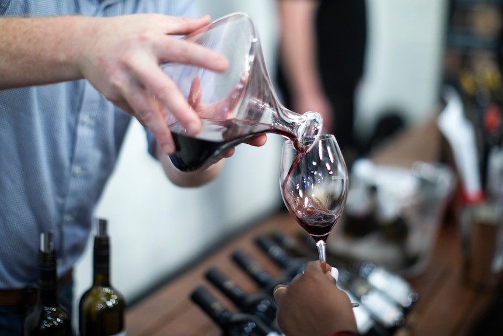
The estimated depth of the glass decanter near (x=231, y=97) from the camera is 89 cm.
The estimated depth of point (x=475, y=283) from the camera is 158 cm.
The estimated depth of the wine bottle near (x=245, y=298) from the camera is 123 cm.
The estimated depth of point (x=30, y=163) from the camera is 111 cm.
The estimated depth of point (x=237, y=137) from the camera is 91 cm.
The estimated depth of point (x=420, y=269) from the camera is 164 cm.
